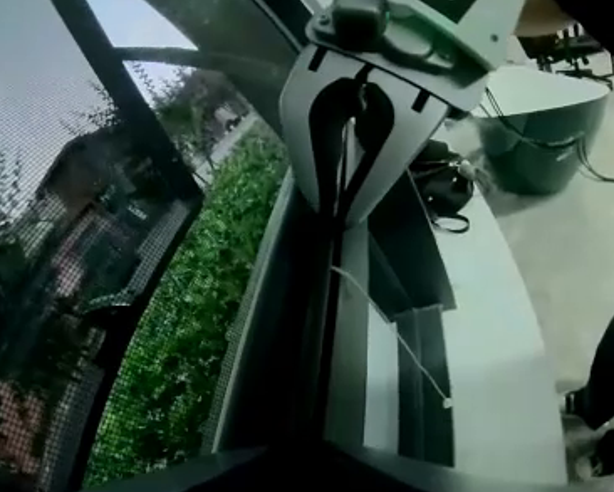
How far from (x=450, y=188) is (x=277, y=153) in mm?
675

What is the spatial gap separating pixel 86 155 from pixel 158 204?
0.508ft

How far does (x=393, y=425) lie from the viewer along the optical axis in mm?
576

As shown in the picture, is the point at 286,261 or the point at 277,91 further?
the point at 277,91

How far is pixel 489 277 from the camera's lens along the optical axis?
770 mm

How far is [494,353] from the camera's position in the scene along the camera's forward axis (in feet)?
1.995

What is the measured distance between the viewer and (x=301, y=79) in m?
0.148

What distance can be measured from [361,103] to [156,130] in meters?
0.438

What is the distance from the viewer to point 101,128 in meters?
0.366

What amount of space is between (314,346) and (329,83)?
149 mm

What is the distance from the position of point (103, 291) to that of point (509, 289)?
3.436ft

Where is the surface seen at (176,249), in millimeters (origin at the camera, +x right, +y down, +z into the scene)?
(-245, -2, 454)

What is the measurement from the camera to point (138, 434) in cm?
37.2

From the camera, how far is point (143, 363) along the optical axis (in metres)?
0.509

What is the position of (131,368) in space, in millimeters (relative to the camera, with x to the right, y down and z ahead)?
(-462, 295, 522)

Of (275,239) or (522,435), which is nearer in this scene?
(275,239)

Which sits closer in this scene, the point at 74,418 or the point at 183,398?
the point at 74,418

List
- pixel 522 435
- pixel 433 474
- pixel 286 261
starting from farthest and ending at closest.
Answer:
pixel 522 435
pixel 286 261
pixel 433 474

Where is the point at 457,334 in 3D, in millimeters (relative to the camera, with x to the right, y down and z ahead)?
(480, 259, 700)

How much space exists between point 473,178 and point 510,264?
1.203 ft

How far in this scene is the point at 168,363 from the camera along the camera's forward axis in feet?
1.533

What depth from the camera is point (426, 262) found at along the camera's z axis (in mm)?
656

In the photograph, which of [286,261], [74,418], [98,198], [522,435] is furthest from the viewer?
[522,435]
